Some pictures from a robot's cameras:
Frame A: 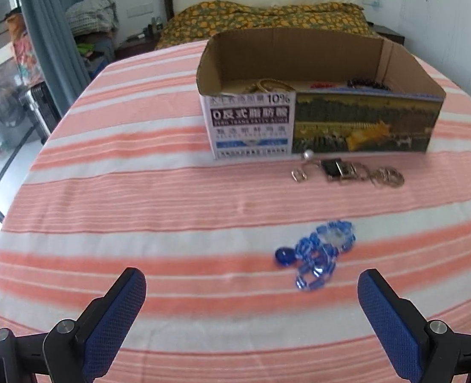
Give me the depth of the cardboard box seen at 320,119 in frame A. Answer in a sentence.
The estimated depth of the cardboard box seen at 320,119 in frame A from the camera is 25 cm.
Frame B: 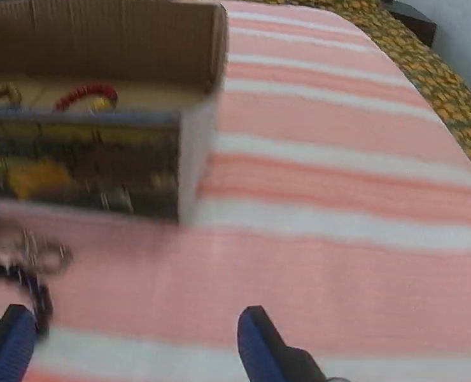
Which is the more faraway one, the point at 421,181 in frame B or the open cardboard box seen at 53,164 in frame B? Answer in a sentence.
Between the open cardboard box seen at 53,164 in frame B and the point at 421,181 in frame B, the one that lies farther from the camera is the point at 421,181 in frame B.
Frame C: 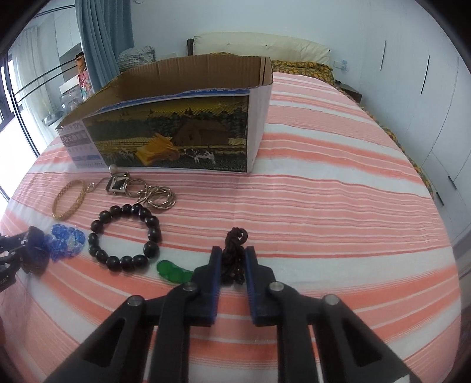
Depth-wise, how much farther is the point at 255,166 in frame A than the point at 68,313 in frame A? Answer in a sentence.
From the viewpoint, the point at 255,166 in frame A is farther than the point at 68,313 in frame A by approximately 10 cm.
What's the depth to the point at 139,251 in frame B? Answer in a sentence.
Seen from the camera, the point at 139,251 in frame B lies at a depth of 24 cm.
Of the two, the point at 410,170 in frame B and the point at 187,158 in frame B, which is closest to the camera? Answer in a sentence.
Looking at the point at 410,170 in frame B and the point at 187,158 in frame B, what sits nearer the lens is the point at 187,158 in frame B.
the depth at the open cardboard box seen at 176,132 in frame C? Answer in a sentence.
Seen from the camera, the open cardboard box seen at 176,132 in frame C lies at a depth of 15 cm.
